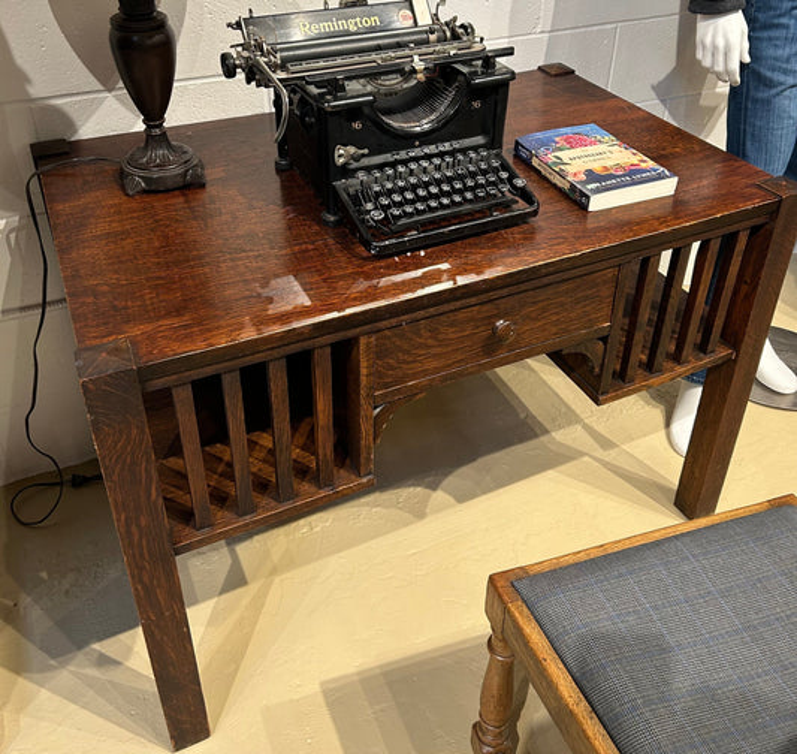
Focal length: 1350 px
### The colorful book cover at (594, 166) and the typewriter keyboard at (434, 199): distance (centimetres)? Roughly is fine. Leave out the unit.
26

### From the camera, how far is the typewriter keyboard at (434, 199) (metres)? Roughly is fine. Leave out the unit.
1.78

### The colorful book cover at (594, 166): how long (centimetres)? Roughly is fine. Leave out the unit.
23

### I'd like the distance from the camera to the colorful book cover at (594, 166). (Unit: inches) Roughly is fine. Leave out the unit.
75

